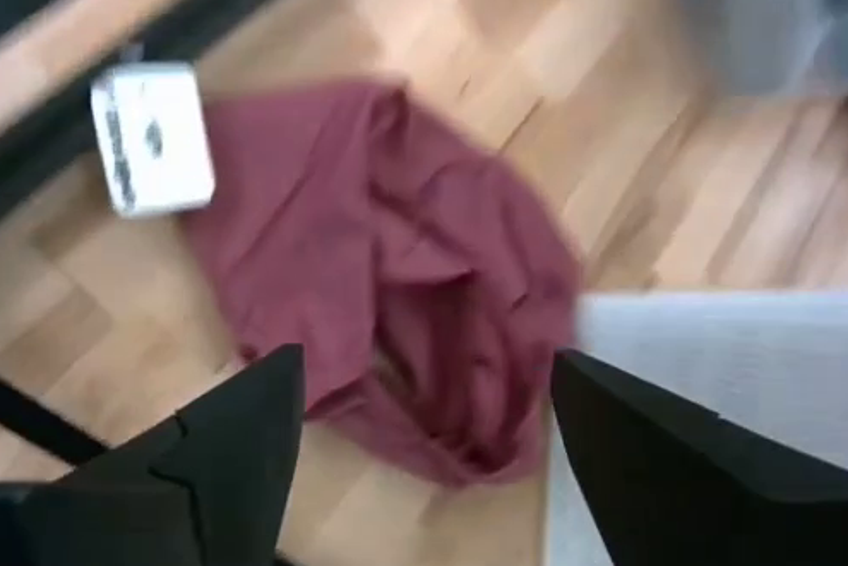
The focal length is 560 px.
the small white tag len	5.5 cm.
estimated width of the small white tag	3.5 cm.
